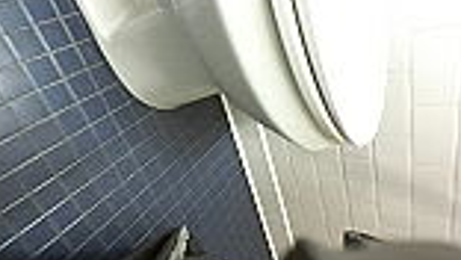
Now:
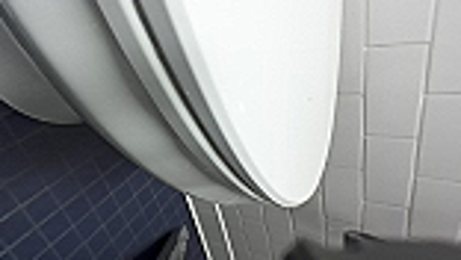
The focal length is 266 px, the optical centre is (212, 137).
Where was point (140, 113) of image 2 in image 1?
[280, 77]
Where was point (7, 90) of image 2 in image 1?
[136, 83]
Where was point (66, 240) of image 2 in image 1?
[168, 198]
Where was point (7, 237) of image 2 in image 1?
[134, 191]
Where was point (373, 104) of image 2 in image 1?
[418, 79]
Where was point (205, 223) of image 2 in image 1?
[264, 197]
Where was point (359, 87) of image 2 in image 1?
[404, 64]
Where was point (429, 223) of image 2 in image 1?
out of view
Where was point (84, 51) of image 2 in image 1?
[259, 45]
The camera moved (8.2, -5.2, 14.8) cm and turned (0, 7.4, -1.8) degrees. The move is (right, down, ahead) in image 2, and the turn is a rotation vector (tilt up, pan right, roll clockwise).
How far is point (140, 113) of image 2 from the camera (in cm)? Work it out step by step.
Match in image 1: (280, 77)
Lens distortion: small
Without the rotation = (280, 77) rotated by (0, -7.4, 1.8) degrees = (246, 80)
Disparity in x = 246 - 140 = 106 px
Pixels from centre = 246 - 212 = 34 px
Depth = (focal length × move right - pixels from centre × move ahead) / disparity = (266 × 8.2 - 34 × 14.8) / 106 = (2181.2 - 503.2) / 106 = 1678 / 106 = 15.8 cm
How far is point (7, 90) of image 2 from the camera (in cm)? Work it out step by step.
Match in image 1: (136, 83)
Lens distortion: small
Without the rotation = (136, 83) rotated by (0, -7.4, 1.8) degrees = (99, 77)
Disparity in x = 99 - 7 = 92 px
Pixels from centre = 99 - 212 = -113 px
Depth = (focal length × move right - pixels from centre × move ahead) / disparity = (266 × 8.2 - (-113) × 14.8) / 92 = (2181.2 - (-1672.4)) / 92 = 3853.6 / 92 = 41.9 cm
